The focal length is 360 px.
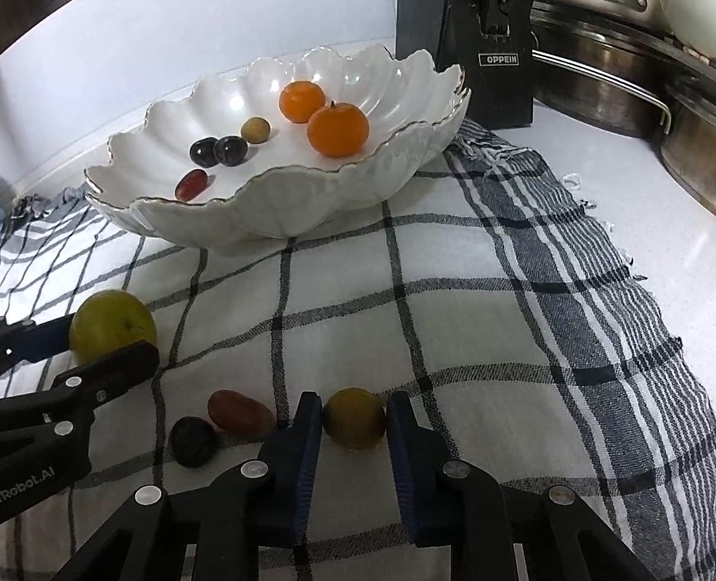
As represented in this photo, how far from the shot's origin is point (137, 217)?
0.152 meters

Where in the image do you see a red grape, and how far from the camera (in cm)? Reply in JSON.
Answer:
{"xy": [240, 412], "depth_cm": 13.0}

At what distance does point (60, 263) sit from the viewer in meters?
0.249

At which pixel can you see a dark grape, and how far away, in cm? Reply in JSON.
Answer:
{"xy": [194, 441], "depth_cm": 12.3}

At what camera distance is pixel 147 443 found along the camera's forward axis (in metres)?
0.134

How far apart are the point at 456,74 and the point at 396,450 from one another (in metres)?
0.237

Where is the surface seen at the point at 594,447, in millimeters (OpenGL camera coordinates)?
(96, -62, -110)

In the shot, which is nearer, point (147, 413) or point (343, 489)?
point (343, 489)

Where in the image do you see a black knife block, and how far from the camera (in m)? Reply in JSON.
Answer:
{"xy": [488, 91], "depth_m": 0.261}

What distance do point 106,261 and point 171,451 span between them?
0.601 feet

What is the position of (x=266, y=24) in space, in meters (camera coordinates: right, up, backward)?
(-0.105, 0.311, -0.320)

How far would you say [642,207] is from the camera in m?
0.205

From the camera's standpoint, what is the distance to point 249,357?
16.0 centimetres

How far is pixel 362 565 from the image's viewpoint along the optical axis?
0.317 ft

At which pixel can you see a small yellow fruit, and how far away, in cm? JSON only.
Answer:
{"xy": [355, 418], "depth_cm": 11.6}

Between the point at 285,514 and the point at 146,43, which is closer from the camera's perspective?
the point at 285,514

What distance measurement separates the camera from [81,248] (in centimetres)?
25.5

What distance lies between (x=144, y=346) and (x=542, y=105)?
0.438 m

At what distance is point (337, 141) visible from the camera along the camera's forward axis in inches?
9.52

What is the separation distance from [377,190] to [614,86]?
0.305 metres

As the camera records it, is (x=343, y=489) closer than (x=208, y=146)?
Yes
